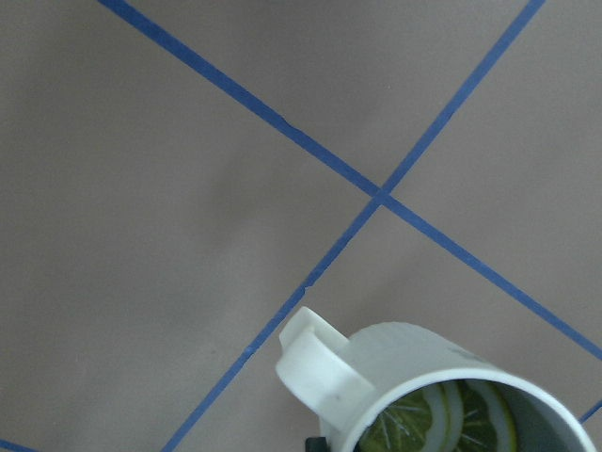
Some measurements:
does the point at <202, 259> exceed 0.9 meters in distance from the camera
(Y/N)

N

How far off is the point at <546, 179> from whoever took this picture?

Depth: 0.37 meters.

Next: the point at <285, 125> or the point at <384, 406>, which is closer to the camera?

The point at <384, 406> is in front.

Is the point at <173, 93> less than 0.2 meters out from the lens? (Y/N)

N

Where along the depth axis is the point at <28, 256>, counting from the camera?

The camera is 0.34 meters from the point at <28, 256>.

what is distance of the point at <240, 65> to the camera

About 0.30 meters.

